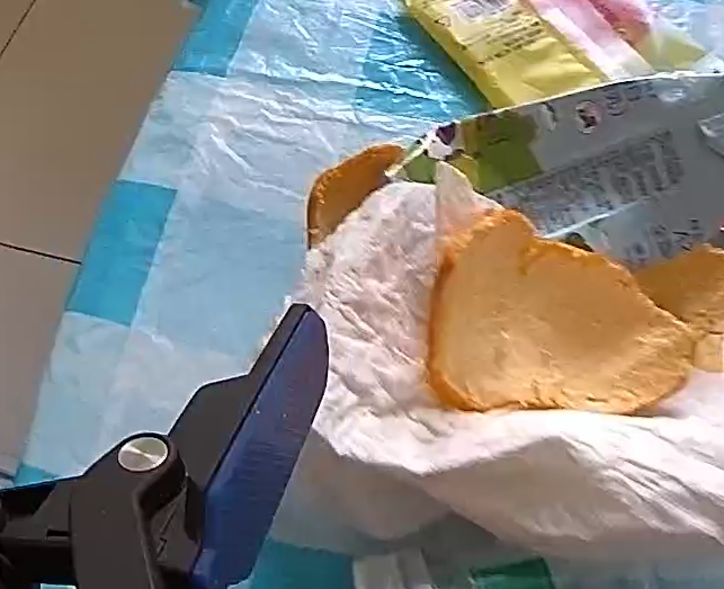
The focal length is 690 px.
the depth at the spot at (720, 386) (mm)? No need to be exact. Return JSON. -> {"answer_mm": 187}
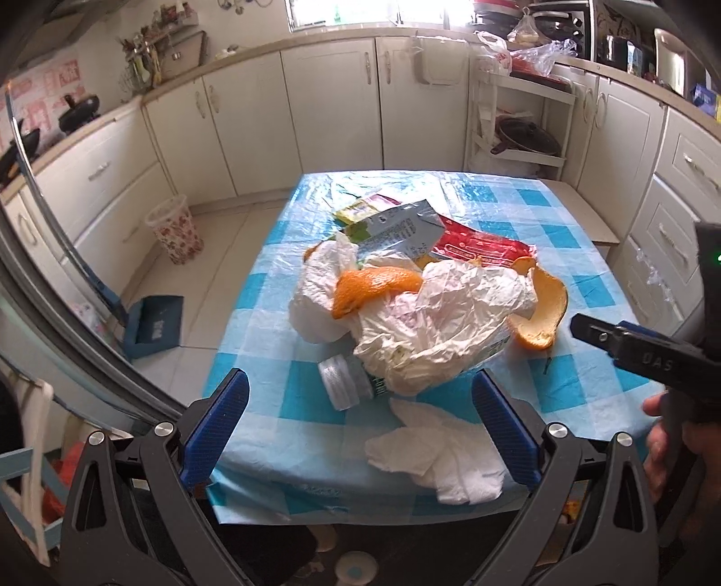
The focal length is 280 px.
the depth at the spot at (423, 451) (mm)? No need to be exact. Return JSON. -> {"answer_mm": 157}
